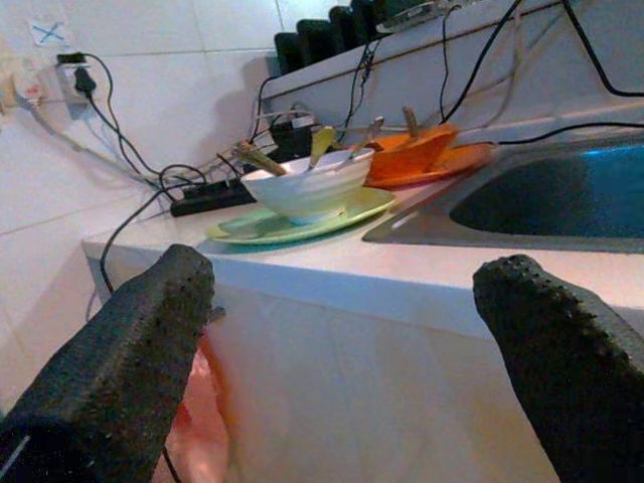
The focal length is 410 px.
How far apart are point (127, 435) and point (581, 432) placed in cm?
7.5

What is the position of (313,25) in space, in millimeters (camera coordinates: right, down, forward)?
(-21, -500, 948)

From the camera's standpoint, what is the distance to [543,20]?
59.2 cm

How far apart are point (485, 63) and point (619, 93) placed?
20.8 centimetres

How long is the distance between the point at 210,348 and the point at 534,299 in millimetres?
522

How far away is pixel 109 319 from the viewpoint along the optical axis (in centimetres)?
6.8

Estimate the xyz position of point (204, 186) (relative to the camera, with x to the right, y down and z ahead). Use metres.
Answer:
(-0.232, -0.101, 0.796)

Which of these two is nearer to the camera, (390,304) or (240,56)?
(390,304)

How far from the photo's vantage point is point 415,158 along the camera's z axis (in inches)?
22.14

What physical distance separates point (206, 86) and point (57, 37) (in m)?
0.303

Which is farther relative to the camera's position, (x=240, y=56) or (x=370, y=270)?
(x=240, y=56)

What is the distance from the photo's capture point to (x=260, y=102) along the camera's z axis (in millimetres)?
1029

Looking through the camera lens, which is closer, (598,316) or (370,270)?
(598,316)

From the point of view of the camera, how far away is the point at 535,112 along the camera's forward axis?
66.5cm

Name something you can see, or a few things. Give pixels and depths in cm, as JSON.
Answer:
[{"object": "bowl", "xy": [307, 185], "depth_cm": 41.9}]

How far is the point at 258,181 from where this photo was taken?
43.0 cm

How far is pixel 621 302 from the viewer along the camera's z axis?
0.630 ft

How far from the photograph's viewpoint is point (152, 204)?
87.8 cm
